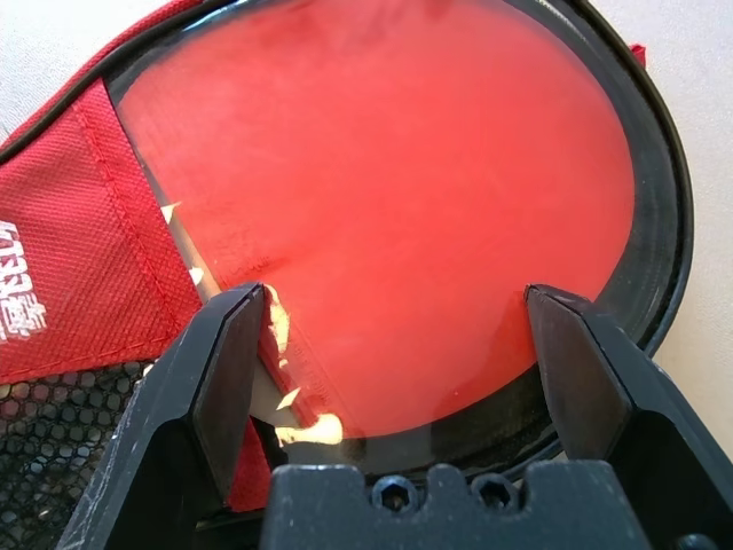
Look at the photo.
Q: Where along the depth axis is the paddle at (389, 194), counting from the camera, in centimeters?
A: 13.6
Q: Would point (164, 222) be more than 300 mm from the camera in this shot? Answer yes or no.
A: no
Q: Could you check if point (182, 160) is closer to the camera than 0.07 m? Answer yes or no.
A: no
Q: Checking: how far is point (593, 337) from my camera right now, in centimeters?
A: 8.9
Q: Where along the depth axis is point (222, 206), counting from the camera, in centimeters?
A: 13.1
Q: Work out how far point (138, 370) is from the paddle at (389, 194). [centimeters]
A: 8.3
